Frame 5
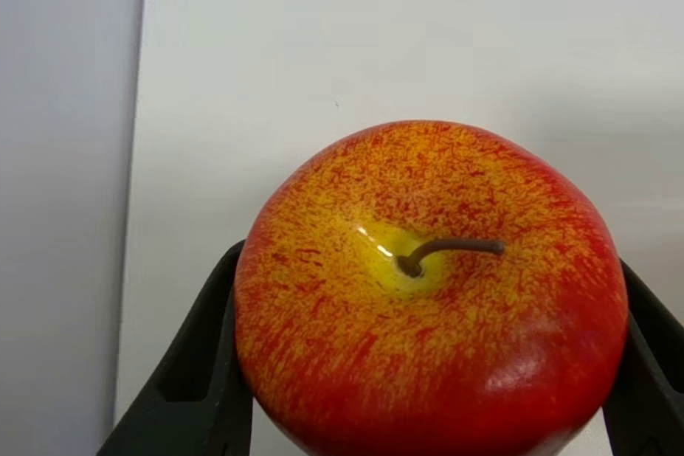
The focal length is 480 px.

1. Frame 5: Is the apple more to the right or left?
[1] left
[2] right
2
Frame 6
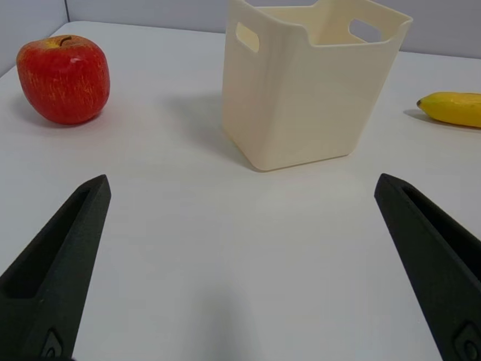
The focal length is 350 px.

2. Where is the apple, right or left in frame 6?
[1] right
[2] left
2
